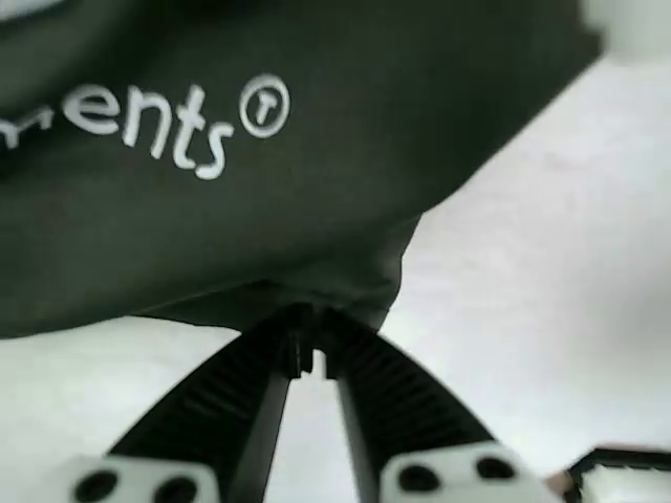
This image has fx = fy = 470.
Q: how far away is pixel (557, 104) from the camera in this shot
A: 130 mm.
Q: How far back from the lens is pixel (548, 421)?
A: 206 mm.
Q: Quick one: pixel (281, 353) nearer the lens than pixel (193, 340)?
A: Yes.
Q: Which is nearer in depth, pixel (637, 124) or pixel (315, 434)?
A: Pixel (637, 124).
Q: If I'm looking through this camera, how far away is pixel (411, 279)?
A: 157 mm.
